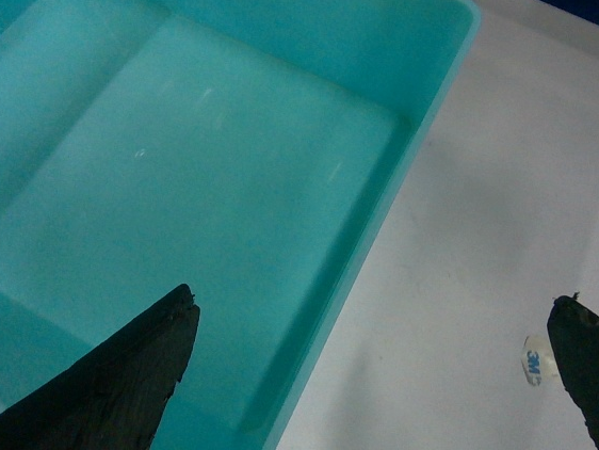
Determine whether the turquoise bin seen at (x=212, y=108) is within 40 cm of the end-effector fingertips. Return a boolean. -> True
